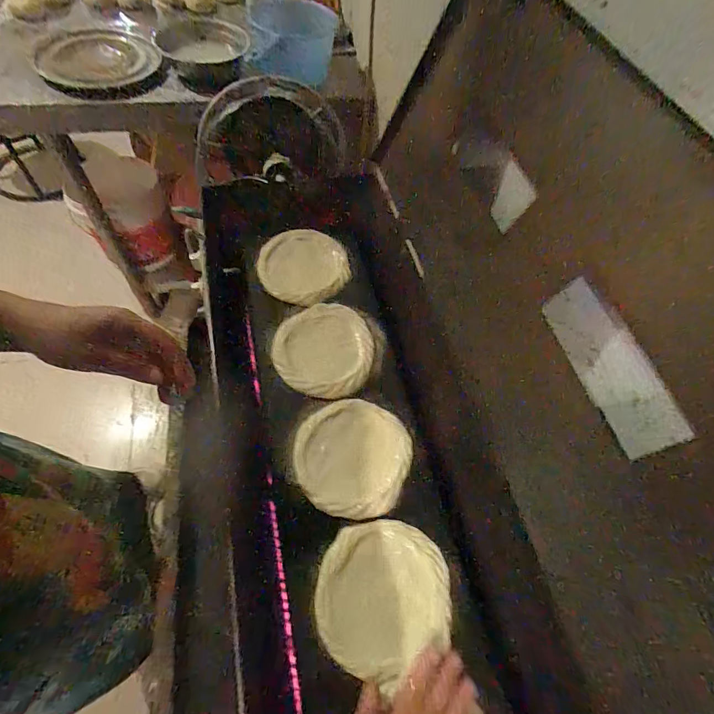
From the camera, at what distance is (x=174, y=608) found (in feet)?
1.947

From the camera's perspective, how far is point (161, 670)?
22.00 inches

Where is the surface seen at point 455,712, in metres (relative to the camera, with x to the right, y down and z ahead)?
(0.089, 0.322, 0.368)

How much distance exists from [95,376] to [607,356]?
132.8cm

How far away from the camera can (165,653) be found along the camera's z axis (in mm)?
569

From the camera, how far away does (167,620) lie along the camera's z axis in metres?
0.584

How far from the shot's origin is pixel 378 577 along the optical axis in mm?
425

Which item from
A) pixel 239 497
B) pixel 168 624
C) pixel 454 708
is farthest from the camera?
pixel 239 497

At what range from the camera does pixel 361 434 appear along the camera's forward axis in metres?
0.501

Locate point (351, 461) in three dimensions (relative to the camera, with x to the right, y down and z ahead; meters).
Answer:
(-0.007, 0.124, 0.482)

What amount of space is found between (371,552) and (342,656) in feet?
0.311

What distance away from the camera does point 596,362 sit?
1.364ft

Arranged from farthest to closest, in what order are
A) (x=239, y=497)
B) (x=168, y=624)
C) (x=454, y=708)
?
(x=239, y=497) > (x=168, y=624) > (x=454, y=708)

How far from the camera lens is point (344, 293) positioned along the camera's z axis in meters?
0.647

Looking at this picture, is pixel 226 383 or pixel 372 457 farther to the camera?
pixel 226 383

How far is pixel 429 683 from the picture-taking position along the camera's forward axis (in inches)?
14.90

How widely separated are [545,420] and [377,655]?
11.62 inches

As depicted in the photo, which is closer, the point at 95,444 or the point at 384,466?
the point at 384,466

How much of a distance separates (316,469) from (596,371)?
32.0cm

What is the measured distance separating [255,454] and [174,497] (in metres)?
0.140

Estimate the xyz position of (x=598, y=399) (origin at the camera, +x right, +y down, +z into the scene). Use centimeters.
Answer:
(25.0, 4.4, 42.1)

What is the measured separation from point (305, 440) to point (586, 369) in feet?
1.051

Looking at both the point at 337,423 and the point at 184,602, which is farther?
the point at 184,602
